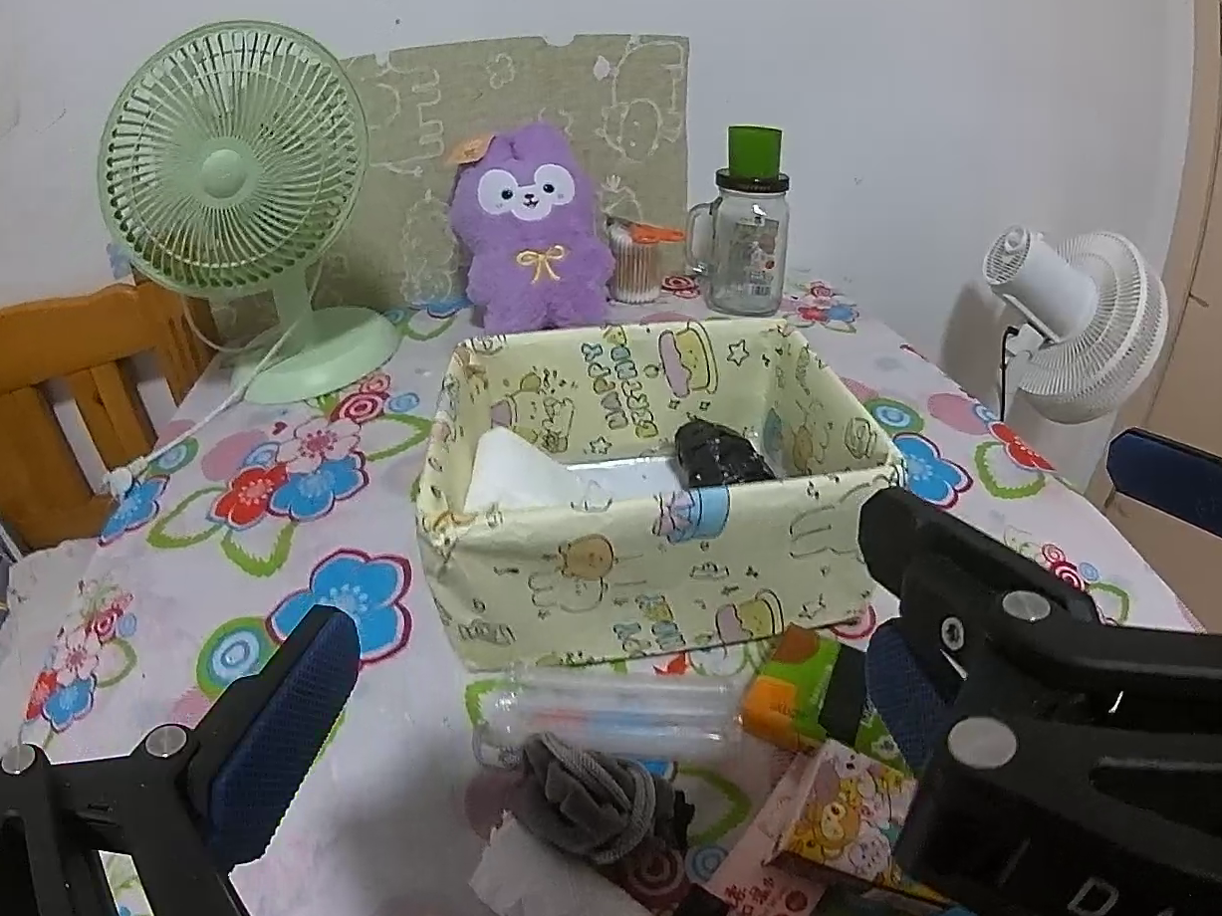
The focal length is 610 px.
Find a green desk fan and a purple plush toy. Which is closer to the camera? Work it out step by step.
Green desk fan: at (244, 200), depth ≈ 34.9 cm
Purple plush toy: at (533, 230), depth ≈ 52.0 cm
Comparison: 34.9 < 52.0
Answer: green desk fan
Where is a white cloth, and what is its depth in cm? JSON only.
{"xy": [518, 474], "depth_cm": 27.5}
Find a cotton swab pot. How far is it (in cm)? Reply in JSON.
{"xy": [637, 260], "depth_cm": 59.5}
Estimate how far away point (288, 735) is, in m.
0.08
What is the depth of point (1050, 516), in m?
0.33
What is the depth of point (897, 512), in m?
0.10
